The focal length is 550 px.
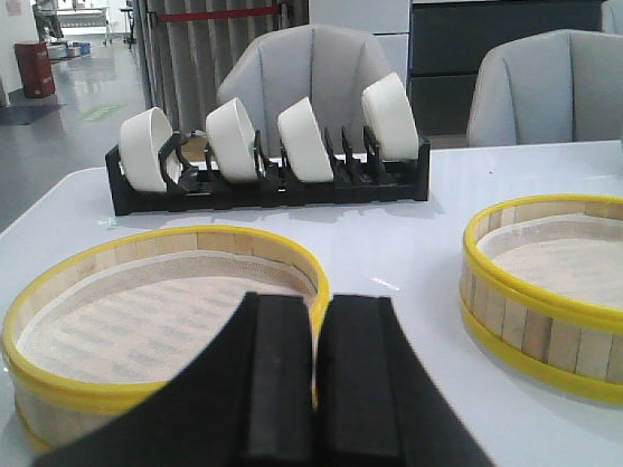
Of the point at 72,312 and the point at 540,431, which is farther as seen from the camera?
the point at 72,312

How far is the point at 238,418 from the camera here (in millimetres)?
75

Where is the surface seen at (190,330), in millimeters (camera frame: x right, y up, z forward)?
(-91, -73, 420)

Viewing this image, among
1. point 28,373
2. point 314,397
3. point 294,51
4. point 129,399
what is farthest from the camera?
point 294,51

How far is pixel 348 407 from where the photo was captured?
0.266 ft

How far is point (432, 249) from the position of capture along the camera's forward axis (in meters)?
0.58

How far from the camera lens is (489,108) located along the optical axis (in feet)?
3.33

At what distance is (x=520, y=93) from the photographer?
3.478ft

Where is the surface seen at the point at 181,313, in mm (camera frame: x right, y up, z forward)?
(-103, -63, 439)

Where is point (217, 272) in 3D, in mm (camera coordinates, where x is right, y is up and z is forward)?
(-84, -34, 490)

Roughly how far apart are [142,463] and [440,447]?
0.123 ft

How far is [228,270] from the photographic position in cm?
49.0

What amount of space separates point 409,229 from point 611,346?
0.30 m

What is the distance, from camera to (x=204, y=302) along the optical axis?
1.484 ft

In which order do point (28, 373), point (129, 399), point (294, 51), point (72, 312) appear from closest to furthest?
point (129, 399), point (28, 373), point (72, 312), point (294, 51)

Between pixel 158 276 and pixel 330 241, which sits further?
pixel 330 241

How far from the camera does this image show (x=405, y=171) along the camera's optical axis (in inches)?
28.18

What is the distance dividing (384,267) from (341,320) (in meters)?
0.45

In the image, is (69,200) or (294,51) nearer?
(69,200)

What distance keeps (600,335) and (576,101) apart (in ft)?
2.83

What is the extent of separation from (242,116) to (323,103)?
0.86m

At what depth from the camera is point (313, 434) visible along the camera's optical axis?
0.254 ft

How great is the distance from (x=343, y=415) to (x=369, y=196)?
2.067 feet
